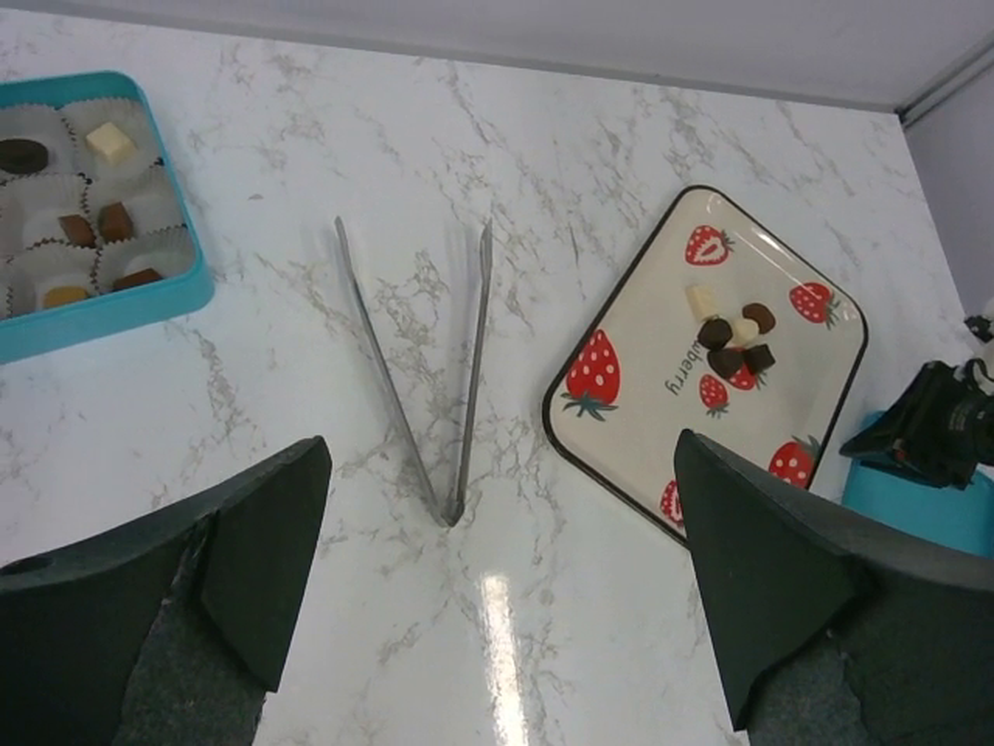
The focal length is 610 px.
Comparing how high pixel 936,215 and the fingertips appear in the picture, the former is higher.
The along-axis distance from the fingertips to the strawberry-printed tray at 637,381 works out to 28.3 cm.
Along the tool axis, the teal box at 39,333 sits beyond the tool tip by 20.8 cm.
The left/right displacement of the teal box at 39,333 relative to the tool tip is 32.1 cm left.
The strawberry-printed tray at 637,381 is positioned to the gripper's right.
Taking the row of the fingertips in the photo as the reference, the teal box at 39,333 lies above it.
